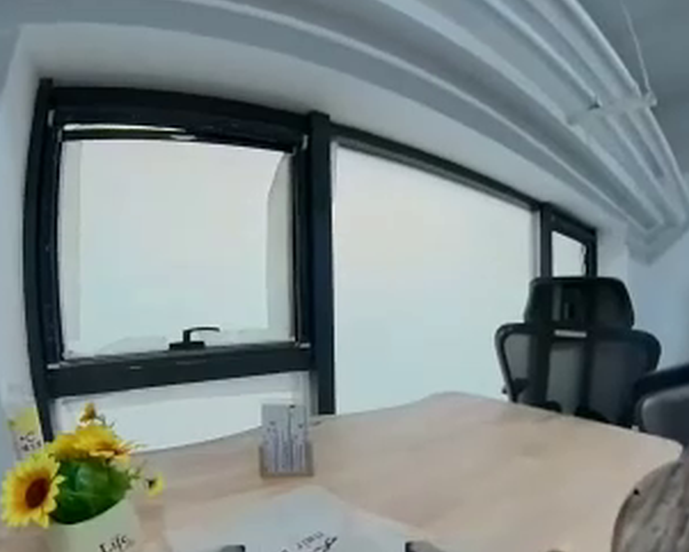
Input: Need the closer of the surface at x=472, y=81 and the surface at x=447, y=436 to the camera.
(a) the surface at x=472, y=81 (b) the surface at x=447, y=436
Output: b
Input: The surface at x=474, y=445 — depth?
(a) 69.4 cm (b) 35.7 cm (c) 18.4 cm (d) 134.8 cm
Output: a
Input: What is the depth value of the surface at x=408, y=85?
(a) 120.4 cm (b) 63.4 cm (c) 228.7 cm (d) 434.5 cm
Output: a
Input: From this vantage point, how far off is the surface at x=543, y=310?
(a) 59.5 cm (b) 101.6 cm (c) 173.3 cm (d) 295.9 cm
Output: b
